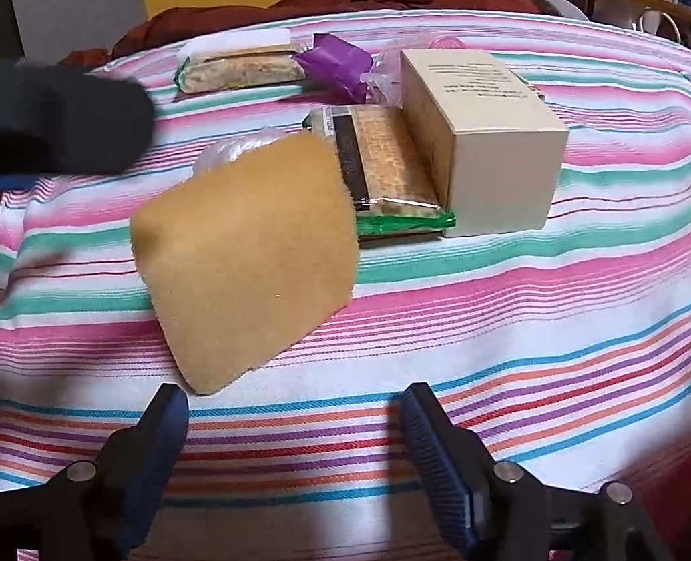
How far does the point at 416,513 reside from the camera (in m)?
0.104

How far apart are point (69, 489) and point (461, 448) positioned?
0.085 meters

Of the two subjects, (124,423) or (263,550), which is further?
(124,423)

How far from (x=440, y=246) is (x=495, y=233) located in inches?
1.08

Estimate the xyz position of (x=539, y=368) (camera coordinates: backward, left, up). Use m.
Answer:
(-0.129, -0.068, -0.030)

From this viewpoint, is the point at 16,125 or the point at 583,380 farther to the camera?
the point at 583,380

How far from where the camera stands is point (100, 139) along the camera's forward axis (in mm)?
57

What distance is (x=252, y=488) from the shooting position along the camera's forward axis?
0.110 m

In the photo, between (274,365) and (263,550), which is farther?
(274,365)

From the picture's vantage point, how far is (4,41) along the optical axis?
71.7 cm

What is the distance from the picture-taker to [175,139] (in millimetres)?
243

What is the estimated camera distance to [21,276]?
168 millimetres

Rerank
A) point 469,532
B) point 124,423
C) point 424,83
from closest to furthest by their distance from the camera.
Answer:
point 469,532 < point 124,423 < point 424,83

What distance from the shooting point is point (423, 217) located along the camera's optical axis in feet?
0.530

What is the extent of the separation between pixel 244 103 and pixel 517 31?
31.3cm

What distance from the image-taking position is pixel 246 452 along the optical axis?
117mm

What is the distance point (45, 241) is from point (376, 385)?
0.193m

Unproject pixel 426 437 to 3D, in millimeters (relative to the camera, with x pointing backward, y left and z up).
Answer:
(-95, -21, -38)

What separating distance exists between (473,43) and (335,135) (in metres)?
0.240

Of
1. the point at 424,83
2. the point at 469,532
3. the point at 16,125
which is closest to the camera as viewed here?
the point at 16,125

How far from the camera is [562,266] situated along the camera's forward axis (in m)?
0.158

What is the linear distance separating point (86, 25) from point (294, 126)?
0.925m

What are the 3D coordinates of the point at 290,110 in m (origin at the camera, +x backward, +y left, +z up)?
(-0.257, 0.034, 0.114)
